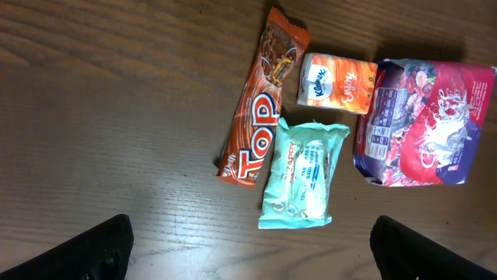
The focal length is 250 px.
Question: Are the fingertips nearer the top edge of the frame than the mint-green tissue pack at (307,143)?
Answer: No.

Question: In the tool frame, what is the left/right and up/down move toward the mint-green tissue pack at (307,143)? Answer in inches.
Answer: To center the mint-green tissue pack at (307,143) on the tool axis, the gripper moves 2.3 in to the right and 1.7 in down.

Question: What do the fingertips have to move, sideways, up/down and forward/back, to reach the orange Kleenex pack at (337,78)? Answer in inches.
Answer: Reaching the orange Kleenex pack at (337,78) means the fingers travel 3.4 in to the right, 0.7 in up and 7.0 in forward.

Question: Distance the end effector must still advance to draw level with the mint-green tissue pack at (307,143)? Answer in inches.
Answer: The gripper's remaining advance to be level with the mint-green tissue pack at (307,143) is 6.2 in.

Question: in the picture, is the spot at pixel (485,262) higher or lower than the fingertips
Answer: The spot at pixel (485,262) is lower in the picture.

